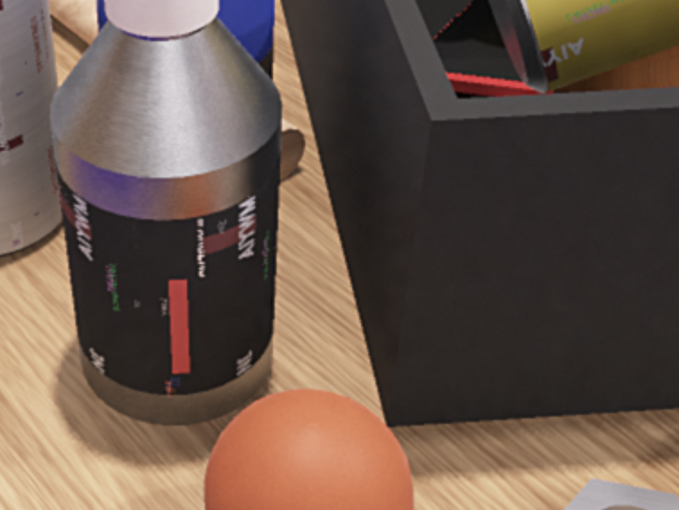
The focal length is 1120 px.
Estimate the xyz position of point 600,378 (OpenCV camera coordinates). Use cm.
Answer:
(8.0, 3.8, 36.3)

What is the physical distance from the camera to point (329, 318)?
1.304 feet

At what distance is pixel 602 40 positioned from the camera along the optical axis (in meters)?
0.346

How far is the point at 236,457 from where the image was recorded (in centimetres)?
29.0

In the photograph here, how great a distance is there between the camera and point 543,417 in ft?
1.221

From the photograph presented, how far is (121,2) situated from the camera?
27.6cm

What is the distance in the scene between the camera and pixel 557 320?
1.120 feet

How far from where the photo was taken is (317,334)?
1.284 feet

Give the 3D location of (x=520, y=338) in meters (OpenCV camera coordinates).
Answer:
(0.053, 0.025, 0.344)

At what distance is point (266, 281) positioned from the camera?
0.341 metres
